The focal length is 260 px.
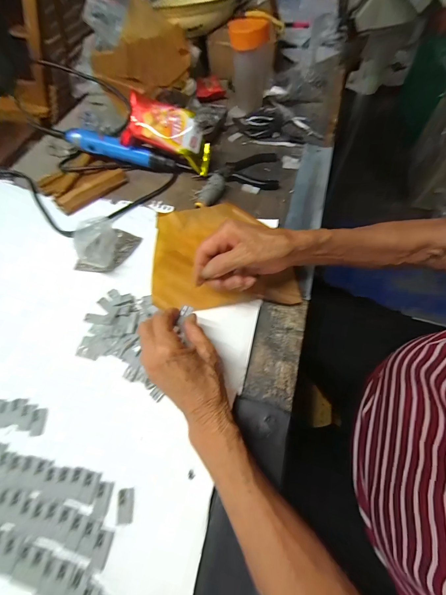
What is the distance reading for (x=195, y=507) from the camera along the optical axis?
0.239 m

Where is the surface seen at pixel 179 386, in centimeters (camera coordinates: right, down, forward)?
(-3.8, 7.8, 22.6)

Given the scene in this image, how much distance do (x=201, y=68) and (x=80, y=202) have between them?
49.1 centimetres

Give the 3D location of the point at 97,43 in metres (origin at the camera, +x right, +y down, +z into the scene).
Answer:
(-0.312, -0.630, 0.642)

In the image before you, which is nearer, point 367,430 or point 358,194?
point 367,430

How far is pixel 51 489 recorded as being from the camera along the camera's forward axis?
0.254m

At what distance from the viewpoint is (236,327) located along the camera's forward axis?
32.3cm

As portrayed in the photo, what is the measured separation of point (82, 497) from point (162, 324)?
0.186 metres

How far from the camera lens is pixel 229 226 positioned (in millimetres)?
274

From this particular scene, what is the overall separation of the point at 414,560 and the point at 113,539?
9.88 inches

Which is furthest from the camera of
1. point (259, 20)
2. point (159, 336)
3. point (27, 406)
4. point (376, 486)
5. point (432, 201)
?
point (432, 201)

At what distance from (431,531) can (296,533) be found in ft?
0.344

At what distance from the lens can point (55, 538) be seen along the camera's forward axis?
0.237 metres

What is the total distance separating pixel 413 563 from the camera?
0.201 meters

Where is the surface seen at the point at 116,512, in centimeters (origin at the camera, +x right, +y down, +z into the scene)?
(-10.0, 20.1, 24.2)

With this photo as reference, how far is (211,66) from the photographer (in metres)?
0.663

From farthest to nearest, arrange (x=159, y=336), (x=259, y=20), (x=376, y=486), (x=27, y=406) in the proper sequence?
(x=259, y=20)
(x=27, y=406)
(x=376, y=486)
(x=159, y=336)

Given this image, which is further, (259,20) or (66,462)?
(259,20)

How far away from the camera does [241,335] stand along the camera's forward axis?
1.042 feet

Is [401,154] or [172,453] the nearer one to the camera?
[172,453]

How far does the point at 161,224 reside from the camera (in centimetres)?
39.7

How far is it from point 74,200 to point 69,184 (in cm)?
3.9

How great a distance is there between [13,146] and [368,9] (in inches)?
55.20
